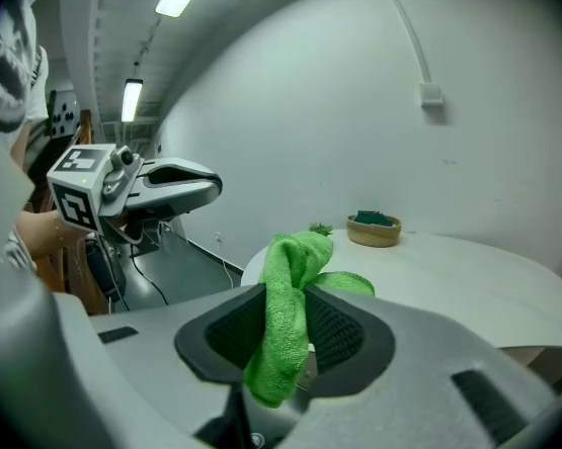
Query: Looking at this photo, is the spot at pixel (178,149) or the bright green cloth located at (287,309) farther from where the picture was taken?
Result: the spot at pixel (178,149)
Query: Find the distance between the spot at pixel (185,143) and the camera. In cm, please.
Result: about 155.8 cm
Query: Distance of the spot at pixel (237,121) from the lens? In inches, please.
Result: about 37.6 in
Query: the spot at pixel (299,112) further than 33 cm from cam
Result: yes
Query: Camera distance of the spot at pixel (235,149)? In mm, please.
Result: about 1057 mm
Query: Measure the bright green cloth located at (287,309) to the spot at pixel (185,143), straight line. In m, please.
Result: about 2.159 m
